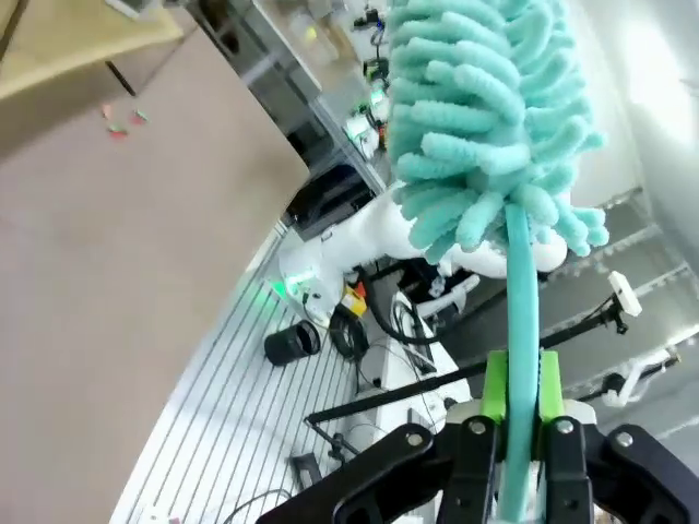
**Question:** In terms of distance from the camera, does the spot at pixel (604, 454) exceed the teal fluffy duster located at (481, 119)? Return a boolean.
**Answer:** False

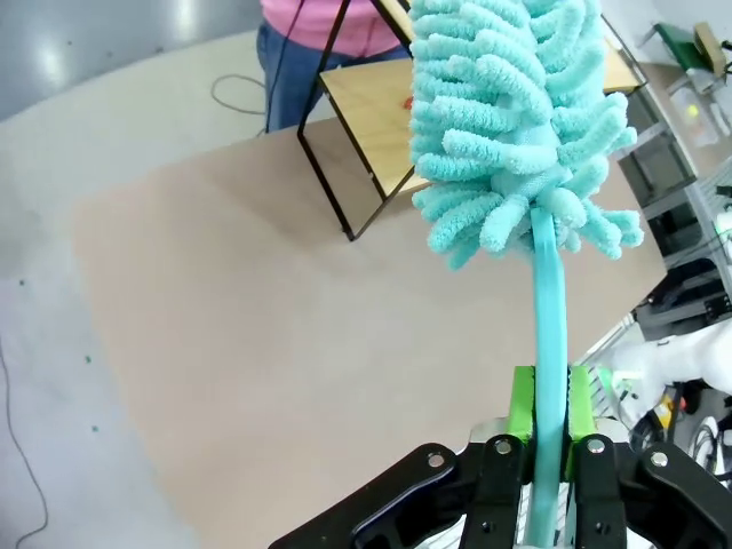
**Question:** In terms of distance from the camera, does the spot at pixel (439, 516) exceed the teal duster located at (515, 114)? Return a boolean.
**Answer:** False

